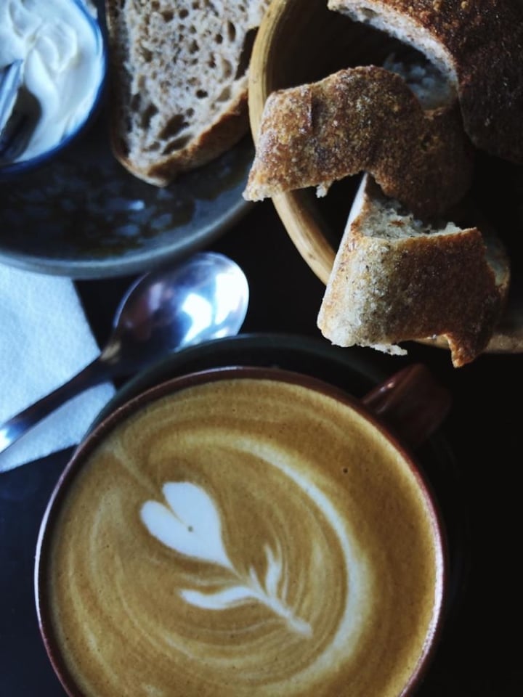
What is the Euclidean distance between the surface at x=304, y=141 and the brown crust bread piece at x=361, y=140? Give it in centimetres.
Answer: roughly 2.0 cm
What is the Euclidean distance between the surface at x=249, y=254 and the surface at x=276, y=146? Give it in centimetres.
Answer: roughly 11.9 cm
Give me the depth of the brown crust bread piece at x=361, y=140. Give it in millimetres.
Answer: roughly 449 mm
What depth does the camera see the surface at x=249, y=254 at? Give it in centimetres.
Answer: roughly 56.3 cm
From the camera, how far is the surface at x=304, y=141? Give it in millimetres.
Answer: roughly 447 mm
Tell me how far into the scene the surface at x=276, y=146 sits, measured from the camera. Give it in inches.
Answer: roughly 17.6 in
